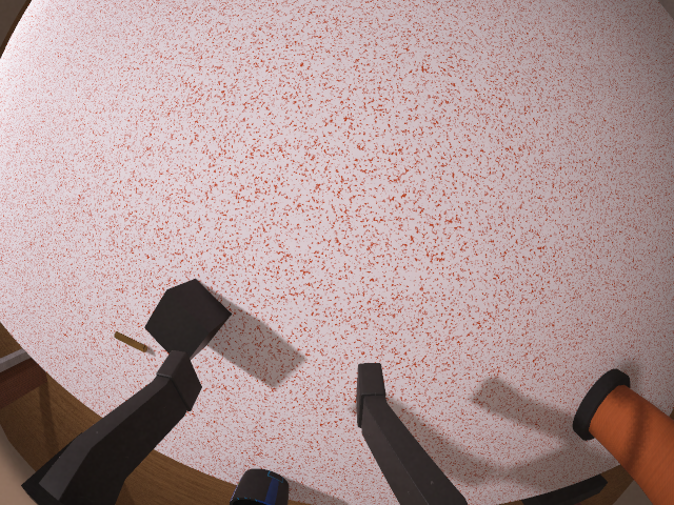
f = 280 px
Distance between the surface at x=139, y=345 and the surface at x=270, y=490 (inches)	6.5 in
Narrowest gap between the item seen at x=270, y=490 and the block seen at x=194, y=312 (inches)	5.2 in
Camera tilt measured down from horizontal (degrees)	84 degrees
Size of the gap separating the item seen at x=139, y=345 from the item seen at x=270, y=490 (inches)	5.6 in
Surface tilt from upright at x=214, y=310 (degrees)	0 degrees
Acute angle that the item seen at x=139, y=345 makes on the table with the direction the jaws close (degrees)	13 degrees
